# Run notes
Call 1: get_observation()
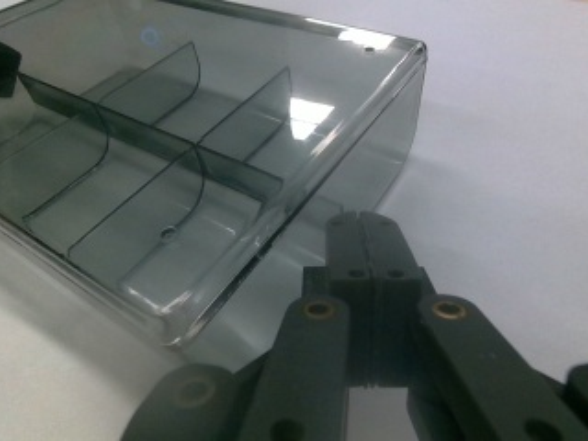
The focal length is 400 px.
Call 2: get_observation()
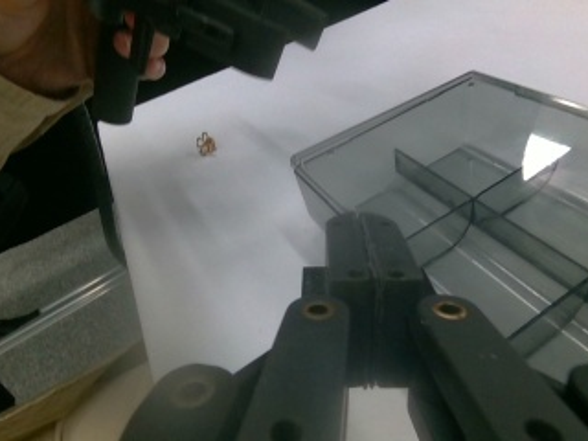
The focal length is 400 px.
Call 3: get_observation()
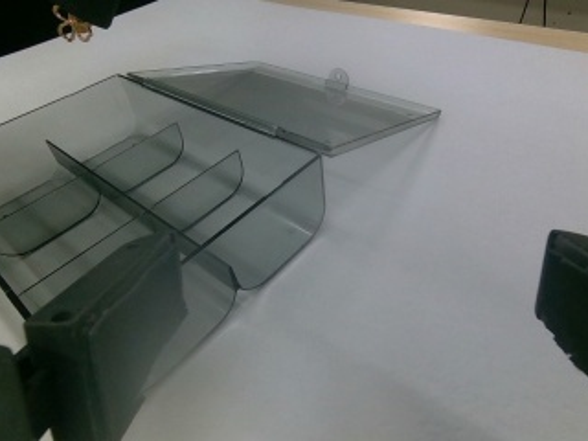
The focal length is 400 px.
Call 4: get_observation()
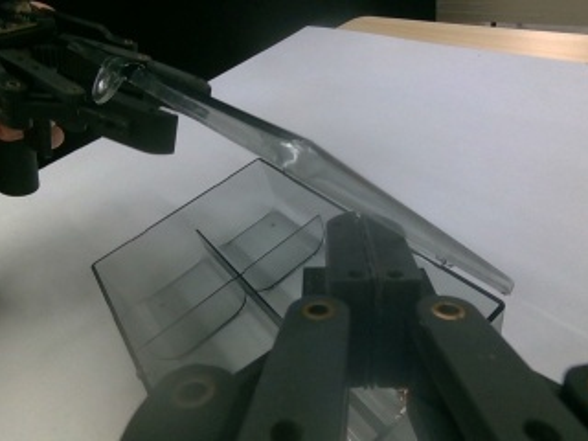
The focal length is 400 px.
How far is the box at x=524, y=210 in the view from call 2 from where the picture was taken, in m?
about 0.198 meters
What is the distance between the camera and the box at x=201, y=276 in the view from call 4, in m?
about 0.267 meters
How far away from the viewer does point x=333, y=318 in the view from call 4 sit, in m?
about 0.067 meters
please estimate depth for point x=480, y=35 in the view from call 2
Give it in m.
about 0.364 meters
